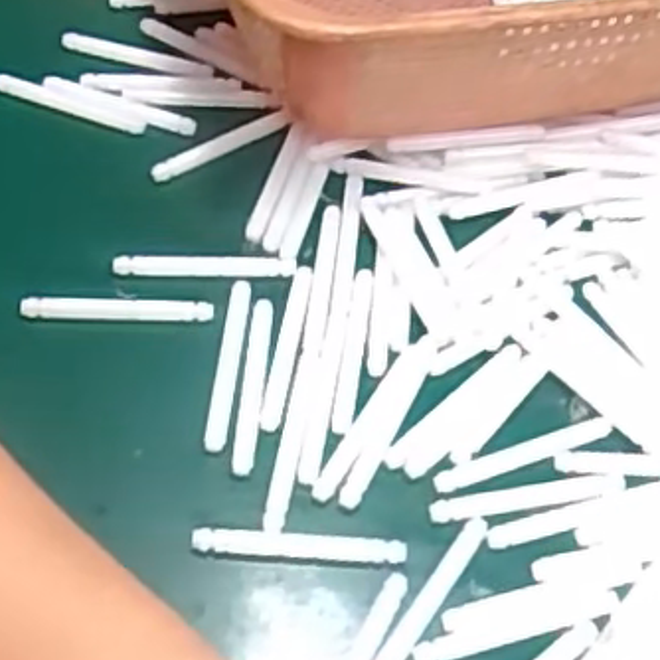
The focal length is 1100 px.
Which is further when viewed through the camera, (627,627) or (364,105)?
(364,105)

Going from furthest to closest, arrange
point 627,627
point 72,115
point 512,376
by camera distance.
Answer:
point 72,115 > point 512,376 > point 627,627

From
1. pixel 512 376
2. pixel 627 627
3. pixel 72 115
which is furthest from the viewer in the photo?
pixel 72 115

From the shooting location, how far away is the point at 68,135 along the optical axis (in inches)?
15.31

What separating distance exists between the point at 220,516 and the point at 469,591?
7.1 cm

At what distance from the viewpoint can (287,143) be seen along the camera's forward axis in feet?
1.261

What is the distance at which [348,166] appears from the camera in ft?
1.257

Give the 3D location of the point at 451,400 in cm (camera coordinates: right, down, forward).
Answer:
(3.7, 2.1, 33.7)

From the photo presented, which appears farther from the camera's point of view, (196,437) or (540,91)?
(540,91)

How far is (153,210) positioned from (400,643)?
0.162m

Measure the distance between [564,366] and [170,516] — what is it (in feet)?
0.417

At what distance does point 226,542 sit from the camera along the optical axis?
1.019 feet

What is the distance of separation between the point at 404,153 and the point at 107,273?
4.32 inches

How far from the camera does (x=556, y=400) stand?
0.338 metres

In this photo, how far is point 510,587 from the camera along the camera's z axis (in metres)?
0.308

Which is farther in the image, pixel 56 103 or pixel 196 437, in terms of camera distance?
pixel 56 103

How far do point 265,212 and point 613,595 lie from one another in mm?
162

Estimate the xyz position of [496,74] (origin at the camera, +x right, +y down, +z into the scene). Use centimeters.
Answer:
(5.5, -8.3, 35.0)

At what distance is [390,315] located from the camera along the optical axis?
35.0 centimetres

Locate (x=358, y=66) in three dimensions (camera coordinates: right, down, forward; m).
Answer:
(0.009, -0.083, 0.339)

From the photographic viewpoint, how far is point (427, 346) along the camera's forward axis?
346 millimetres

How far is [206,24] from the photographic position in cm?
41.5
